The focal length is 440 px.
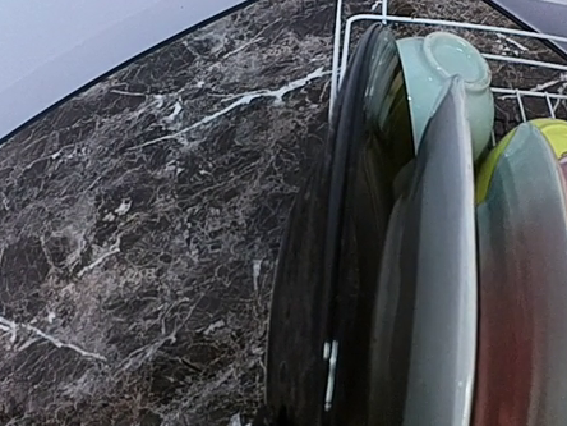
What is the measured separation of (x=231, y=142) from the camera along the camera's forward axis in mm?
368

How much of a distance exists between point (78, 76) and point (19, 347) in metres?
0.299

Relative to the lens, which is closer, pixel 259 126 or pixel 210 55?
pixel 259 126

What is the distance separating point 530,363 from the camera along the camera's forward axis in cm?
8.8

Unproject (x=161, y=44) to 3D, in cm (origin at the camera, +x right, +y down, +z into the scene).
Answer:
(-14.2, -19.3, 46.7)

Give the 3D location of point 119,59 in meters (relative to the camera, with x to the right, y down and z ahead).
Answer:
(-0.189, -0.174, 0.457)

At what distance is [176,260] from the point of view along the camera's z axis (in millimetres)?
321

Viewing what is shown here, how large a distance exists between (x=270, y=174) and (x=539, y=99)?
26.4cm

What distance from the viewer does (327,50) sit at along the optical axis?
0.411 meters

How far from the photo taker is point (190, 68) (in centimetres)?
42.0

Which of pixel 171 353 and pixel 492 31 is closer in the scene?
pixel 171 353

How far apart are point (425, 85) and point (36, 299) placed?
33.3cm

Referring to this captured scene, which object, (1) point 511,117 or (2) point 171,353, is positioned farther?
(1) point 511,117

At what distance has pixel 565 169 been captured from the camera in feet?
0.433

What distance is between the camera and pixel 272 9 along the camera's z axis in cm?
45.5

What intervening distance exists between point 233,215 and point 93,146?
0.538ft

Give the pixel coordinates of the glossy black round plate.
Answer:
(307, 303)

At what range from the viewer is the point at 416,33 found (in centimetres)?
41.1
